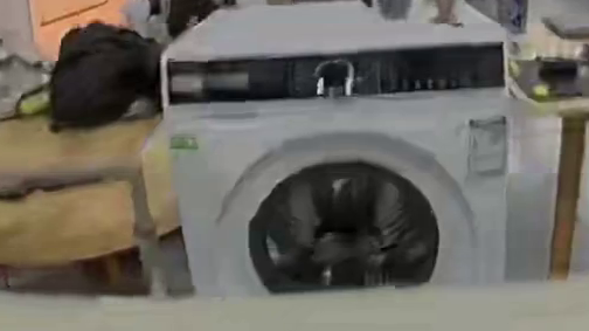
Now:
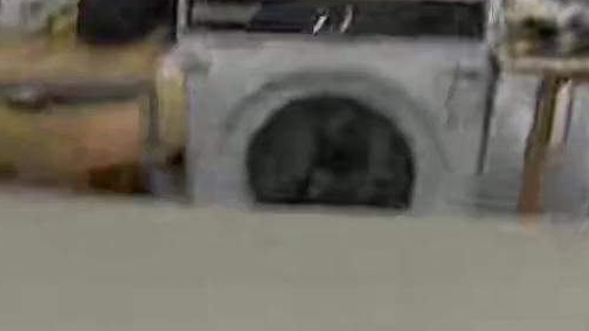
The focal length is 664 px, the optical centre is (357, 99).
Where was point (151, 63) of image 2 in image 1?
[135, 140]
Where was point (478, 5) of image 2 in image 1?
[493, 48]
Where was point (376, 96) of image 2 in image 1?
[389, 156]
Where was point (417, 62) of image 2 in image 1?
[431, 116]
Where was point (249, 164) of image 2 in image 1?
[251, 239]
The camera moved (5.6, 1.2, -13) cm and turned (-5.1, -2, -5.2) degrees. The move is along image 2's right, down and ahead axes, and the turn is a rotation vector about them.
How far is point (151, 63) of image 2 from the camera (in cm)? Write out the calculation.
In image 1: (135, 140)
Lens distortion: too large to triangulate
Estimated depth ≈ 118.3 cm
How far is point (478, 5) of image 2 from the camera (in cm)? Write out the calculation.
In image 1: (493, 48)
Lens distortion: small
Without the rotation = (493, 48) rotated by (5.1, 2, 5.2) degrees = (526, 1)
Parallax in x = 526 − 478 = 48 px
Pixels from centre = 526 − 357 = 169 px
Depth = (focal length × move right − pixels from centre × move ahead) ÷ parallax = (664 × 5.6 − 169 × (-13)) ÷ 48 = (3718.4 − (-2197)) ÷ 48 = 5915.4 ÷ 48 = 123.2 cm
